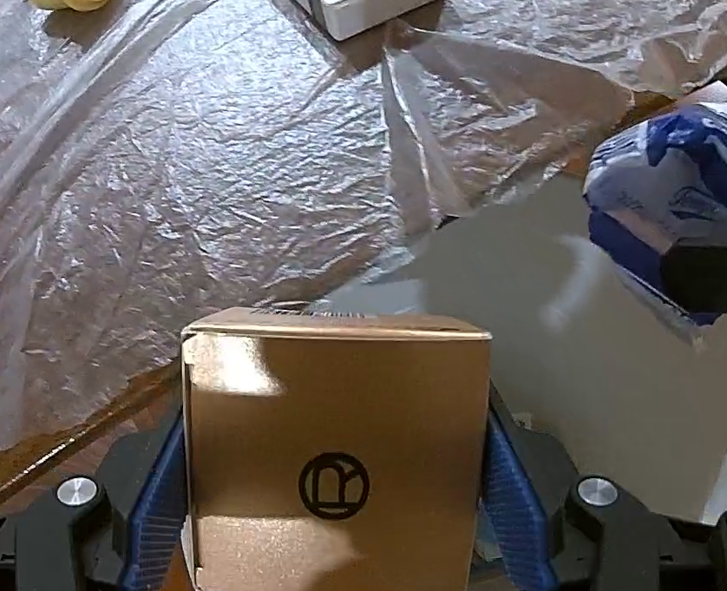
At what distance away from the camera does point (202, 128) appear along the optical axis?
0.17 metres

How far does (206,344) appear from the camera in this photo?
92 mm

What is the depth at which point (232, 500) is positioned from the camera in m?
0.09

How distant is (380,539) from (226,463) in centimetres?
3.1

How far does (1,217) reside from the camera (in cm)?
16.3

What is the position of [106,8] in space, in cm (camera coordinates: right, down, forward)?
(-11.9, -13.3, 20.2)

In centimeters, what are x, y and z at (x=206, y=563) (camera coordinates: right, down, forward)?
(-2.9, 5.2, 9.1)

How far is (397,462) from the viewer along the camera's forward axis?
0.09 meters

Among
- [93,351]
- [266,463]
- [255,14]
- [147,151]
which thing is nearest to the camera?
[266,463]

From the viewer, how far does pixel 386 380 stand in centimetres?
9.3

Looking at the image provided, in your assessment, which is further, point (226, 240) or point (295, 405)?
point (226, 240)

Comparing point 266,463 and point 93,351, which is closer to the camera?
point 266,463

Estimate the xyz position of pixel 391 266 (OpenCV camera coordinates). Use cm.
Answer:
(0.8, -0.8, 14.4)

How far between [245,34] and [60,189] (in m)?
0.09

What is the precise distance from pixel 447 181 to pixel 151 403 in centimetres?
10.6

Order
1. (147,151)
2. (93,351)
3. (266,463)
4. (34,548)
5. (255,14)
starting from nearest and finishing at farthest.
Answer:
1. (34,548)
2. (266,463)
3. (93,351)
4. (147,151)
5. (255,14)

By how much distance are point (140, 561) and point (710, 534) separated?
88 millimetres

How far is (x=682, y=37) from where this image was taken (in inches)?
6.46

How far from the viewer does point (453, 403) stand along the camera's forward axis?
94 mm

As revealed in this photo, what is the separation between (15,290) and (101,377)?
0.05 meters

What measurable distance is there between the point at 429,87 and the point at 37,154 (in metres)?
0.15

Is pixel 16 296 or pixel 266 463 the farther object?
pixel 16 296

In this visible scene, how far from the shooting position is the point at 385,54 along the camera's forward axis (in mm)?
170
